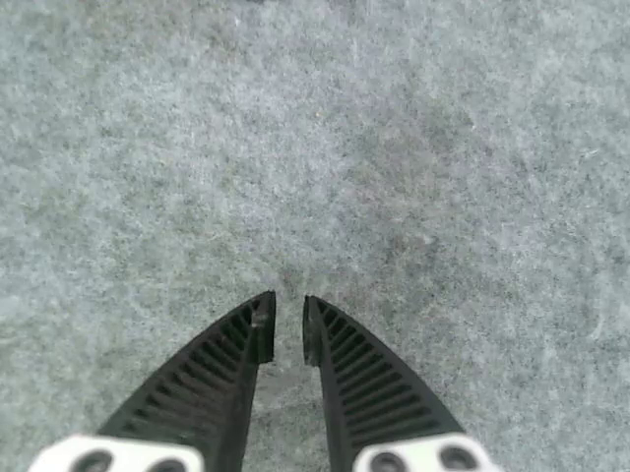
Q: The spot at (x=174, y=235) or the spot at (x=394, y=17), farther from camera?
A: I think the spot at (x=394, y=17).
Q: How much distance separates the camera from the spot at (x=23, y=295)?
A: It's roughly 132 millimeters from the lens.
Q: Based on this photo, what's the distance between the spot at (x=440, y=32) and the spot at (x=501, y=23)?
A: It's about 30 millimeters.
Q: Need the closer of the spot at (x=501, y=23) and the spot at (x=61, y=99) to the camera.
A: The spot at (x=61, y=99) is nearer the lens.
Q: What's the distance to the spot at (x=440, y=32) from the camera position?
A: 180 millimeters or so.
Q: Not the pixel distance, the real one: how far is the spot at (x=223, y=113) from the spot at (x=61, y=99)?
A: Estimated: 51 millimeters.
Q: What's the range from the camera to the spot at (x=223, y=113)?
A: Approximately 155 millimeters.
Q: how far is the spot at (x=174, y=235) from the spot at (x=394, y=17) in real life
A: 120 millimeters
